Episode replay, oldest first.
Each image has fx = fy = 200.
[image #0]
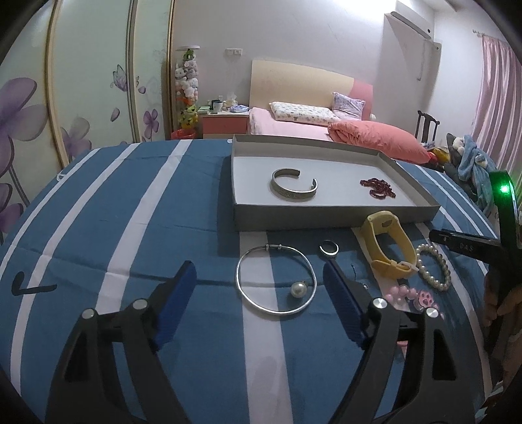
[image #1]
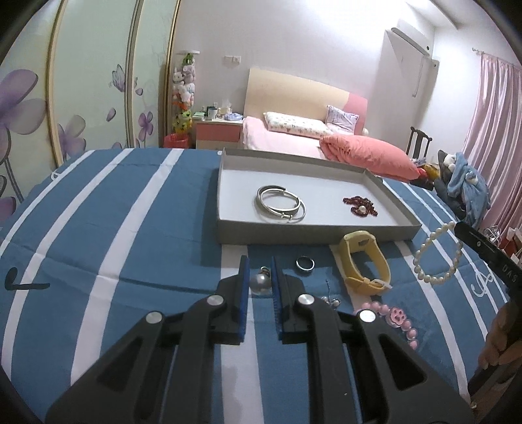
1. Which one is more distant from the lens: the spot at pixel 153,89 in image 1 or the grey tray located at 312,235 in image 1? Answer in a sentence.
The spot at pixel 153,89 in image 1 sits farther back.
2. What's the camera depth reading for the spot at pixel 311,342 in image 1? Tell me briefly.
2.2 inches, roughly.
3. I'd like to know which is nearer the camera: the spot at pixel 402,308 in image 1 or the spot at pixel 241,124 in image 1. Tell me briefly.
The spot at pixel 402,308 in image 1, I think.
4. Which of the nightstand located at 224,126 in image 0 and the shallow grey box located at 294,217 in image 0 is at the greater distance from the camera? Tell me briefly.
Farther: the nightstand
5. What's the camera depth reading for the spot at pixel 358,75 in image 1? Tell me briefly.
Somewhere near 71.4 inches.
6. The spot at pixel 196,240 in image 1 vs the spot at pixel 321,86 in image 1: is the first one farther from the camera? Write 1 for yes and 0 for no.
0
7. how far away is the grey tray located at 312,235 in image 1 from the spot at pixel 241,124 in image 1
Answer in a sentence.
It's about 72.0 inches.
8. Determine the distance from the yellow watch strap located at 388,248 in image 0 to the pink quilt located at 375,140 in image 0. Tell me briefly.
45.5 inches or so.
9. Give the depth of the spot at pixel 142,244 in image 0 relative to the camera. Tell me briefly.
Depth: 7.0 inches.
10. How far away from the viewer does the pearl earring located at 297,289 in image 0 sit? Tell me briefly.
5.9 inches or so.
